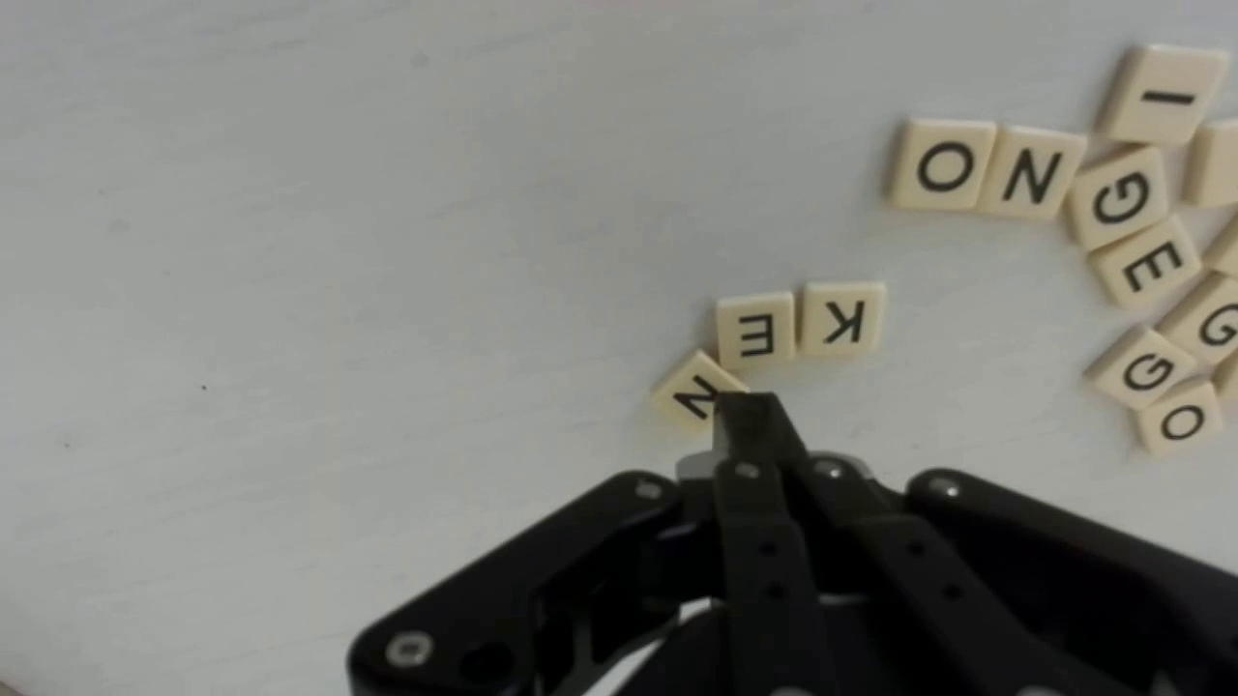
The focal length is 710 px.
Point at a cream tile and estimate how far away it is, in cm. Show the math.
Position in the image: (948, 146)
Endpoints: (941, 209), (945, 120)
Size in pixels = sqrt((945 - 941)**2 + (209 - 120)**2) = 89 px
Physical size ~ 1.9 cm
Distance from the camera = focal length * physical size / size in pixels = 710 * 1.9 / 89 = 15.2 cm
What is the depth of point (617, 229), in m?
0.163
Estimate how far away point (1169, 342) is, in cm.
17.8
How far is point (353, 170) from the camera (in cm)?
15.6
